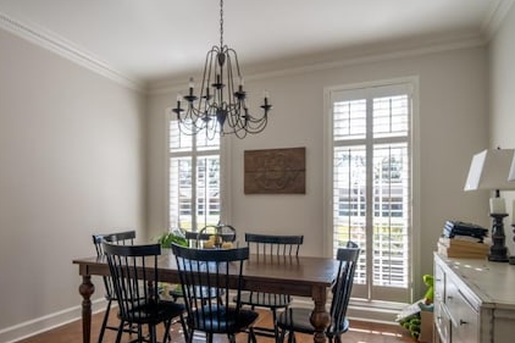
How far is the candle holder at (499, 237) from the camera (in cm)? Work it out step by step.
Endpoints: (497, 213), (497, 262)
True size: about 28.8 cm
Size in pixels = 262 - 213 = 49 px
Focal length: about 370 px
Depth = focal length * true size / size in pixels = 370 * 28.8 / 49 = 217.5 cm
